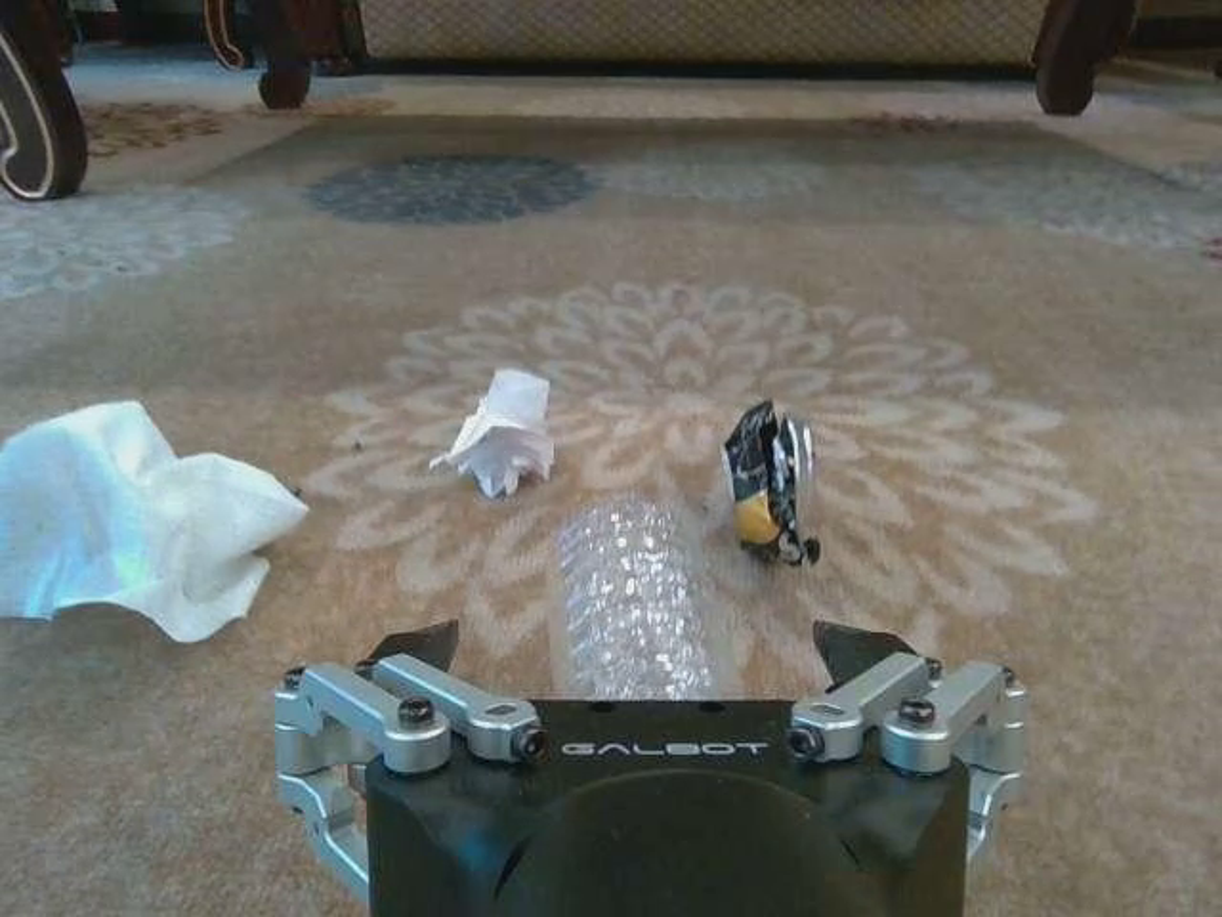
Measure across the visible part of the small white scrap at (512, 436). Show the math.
True size ≈ 6.9 cm
Opposite edges: (478, 485), (549, 385)
Size in pixels = √((549 − 478)² + (485 − 385)²) = 123 px
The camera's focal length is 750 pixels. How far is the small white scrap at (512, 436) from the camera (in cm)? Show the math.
Distance from the camera = focal length × true size / size in pixels = 750 × 6.9 / 123 = 42.1 cm
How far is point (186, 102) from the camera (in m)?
1.544
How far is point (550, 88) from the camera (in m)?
1.716
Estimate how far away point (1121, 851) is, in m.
0.240
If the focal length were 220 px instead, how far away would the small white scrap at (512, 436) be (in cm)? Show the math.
Distance from the camera = focal length × true size / size in pixels = 220 × 6.9 / 123 = 12.3 cm
